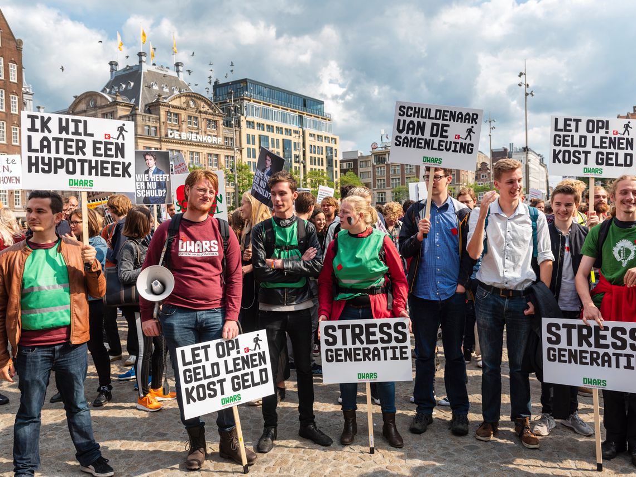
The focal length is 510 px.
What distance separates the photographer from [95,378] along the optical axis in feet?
23.4

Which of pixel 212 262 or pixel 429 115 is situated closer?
pixel 212 262

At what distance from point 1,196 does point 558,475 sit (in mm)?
58319

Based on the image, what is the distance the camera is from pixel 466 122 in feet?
18.1

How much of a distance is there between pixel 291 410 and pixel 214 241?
2434 mm

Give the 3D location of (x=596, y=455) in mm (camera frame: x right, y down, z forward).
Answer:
(2425, 1892, 4470)

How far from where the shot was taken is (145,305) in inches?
174

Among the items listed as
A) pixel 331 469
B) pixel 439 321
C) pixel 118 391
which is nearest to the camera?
pixel 331 469

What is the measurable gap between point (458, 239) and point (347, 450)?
2.31 m

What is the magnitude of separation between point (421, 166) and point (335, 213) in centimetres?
230

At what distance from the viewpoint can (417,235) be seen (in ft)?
16.4

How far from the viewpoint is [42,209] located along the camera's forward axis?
13.2 feet

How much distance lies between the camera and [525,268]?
4.69m

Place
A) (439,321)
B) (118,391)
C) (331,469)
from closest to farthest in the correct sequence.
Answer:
(331,469), (439,321), (118,391)

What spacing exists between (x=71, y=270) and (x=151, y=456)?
6.23ft

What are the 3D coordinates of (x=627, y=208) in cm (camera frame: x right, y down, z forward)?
(265, -26, 439)

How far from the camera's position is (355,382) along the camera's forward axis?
15.5 ft

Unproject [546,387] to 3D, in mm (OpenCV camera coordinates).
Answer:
(2314, 1513, 5188)

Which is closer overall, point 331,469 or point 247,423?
point 331,469

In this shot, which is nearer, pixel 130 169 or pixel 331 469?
pixel 331 469

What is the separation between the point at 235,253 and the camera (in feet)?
15.0

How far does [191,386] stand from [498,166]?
3408 mm

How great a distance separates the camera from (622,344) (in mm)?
4264
